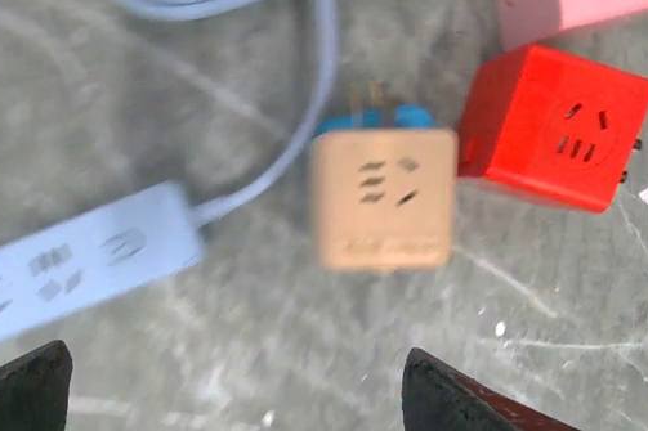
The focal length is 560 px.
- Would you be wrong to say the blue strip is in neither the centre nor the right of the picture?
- No.
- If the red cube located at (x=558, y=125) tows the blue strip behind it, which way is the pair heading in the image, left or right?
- Right.
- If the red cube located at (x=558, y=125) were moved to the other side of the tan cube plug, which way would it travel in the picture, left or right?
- Left.
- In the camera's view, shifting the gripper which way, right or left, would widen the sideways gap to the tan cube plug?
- Left.
